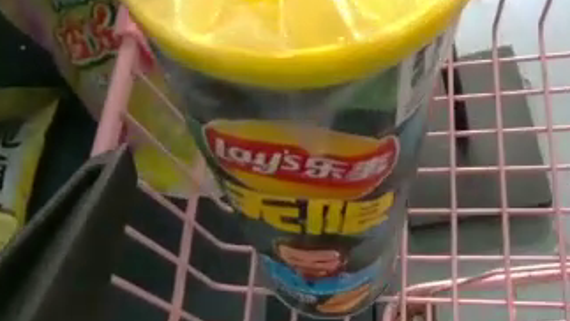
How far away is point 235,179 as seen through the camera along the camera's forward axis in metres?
0.118

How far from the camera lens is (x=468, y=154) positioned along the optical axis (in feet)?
3.076

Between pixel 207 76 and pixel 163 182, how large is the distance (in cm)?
35.7

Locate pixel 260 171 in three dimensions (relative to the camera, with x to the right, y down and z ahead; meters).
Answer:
(-0.004, 0.002, 0.109)

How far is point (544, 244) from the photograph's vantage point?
91.4cm

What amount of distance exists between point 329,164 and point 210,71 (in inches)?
1.15

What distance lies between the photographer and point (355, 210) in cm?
12.3

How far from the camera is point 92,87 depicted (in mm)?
394

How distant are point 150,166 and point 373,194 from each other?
0.326 meters

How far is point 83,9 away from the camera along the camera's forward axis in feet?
1.180

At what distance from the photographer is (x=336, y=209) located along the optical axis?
0.120 m

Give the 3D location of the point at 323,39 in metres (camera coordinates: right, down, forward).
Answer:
(0.005, -0.016, 0.080)

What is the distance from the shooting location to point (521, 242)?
0.910 m

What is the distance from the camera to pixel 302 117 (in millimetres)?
91

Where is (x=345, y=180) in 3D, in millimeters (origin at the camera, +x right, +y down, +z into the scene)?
(12, 4, 110)

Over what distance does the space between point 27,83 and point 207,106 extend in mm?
517

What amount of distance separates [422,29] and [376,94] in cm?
1.2

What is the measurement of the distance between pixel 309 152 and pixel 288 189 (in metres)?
0.015

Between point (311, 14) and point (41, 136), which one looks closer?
point (311, 14)
